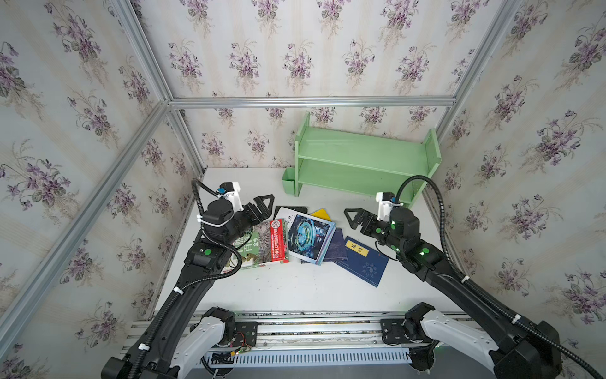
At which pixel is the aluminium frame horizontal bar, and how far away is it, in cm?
(266, 102), 101.8 cm
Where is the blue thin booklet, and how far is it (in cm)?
(369, 264), 89.2 cm
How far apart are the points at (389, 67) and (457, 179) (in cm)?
56.2
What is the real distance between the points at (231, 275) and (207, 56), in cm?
84.6
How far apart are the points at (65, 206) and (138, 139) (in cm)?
29.9
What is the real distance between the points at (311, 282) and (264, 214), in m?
0.372
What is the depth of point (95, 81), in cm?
64.8
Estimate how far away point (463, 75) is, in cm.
92.4
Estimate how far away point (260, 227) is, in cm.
94.6
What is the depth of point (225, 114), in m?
1.079
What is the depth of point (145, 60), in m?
0.817
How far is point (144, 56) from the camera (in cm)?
80.9
